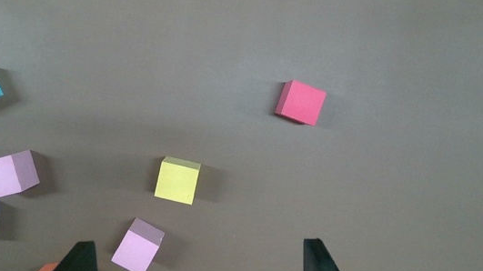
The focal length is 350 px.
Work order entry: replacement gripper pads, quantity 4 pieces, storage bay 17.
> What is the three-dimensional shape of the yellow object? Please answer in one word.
Cube
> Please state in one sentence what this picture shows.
Several small coloured blocks, including yellow, pink and light purple ones, are scattered on a plain grey surface, with two dark gripper tips visible at the bottom edge.
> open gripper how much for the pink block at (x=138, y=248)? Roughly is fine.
58 millimetres
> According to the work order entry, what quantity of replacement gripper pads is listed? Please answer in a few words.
4 pieces
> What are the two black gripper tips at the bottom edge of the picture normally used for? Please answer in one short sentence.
They are normally used for grasping and holding objects.
